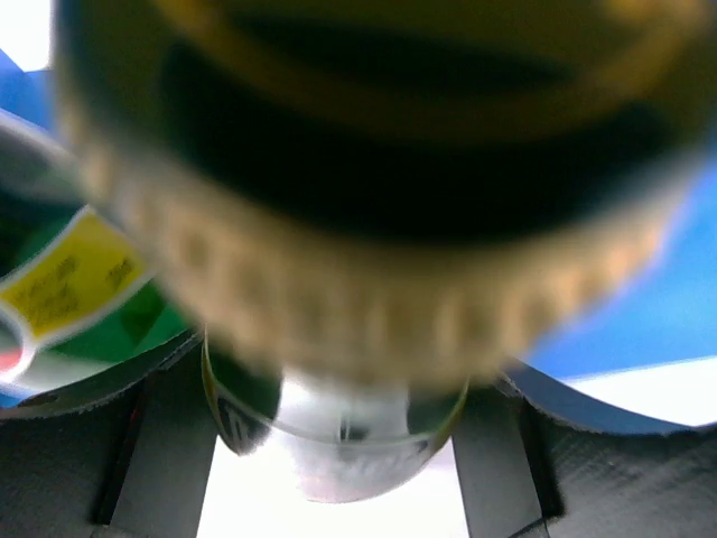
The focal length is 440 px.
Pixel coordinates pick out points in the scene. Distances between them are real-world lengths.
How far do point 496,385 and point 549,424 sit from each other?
25mm

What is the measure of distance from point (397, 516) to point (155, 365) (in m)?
0.137

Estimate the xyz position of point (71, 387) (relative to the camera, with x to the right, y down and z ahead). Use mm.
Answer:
(-56, 22, 84)

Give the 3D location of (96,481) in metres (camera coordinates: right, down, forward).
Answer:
(-0.042, 0.034, 0.070)

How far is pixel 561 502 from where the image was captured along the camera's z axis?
0.208 feet

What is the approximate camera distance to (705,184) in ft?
0.739

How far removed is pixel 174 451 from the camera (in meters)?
0.098

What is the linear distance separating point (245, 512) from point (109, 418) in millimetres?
137

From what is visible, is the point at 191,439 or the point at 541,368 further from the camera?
the point at 541,368

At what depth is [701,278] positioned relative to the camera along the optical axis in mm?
211

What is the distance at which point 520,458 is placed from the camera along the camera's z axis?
77mm

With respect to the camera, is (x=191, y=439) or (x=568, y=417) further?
(x=191, y=439)

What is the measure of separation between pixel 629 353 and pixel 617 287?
3.2 centimetres

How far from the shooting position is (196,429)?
0.365 feet

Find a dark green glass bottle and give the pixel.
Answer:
(370, 168)

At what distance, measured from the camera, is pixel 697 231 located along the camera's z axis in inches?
8.54

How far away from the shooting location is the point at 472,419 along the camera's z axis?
0.109 metres

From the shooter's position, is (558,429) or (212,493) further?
(212,493)
